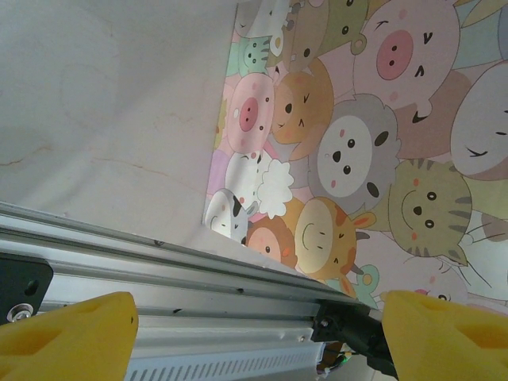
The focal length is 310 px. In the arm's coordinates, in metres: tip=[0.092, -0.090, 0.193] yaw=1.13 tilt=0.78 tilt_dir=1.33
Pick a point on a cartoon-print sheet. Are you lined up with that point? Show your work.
Cartoon-print sheet: at (359, 171)
Where the gripper would land if lowered vertically: (77, 185)
Gap right in the picture ≈ 0.114 m
Gap up in the picture ≈ 0.015 m
Picture right, in the arm's axes = (cos(yaw), sin(yaw)) = (cos(1.13), sin(1.13)) = (0.427, 0.904)
Picture up, in the arm's axes = (-sin(yaw), cos(yaw)) = (-0.904, 0.427)
Move = gap right · picture right + gap up · picture up = 0.114 · (0.427, 0.904) + 0.015 · (-0.904, 0.427) = (0.035, 0.109) m
New position = tip + move = (0.092, -0.090) + (0.035, 0.109) = (0.127, 0.019) m
Distance to move = √(0.035² + 0.109²) = 0.114 m
Lined up (within 0.02 m)? 0.114 ≥ 0.02, so no
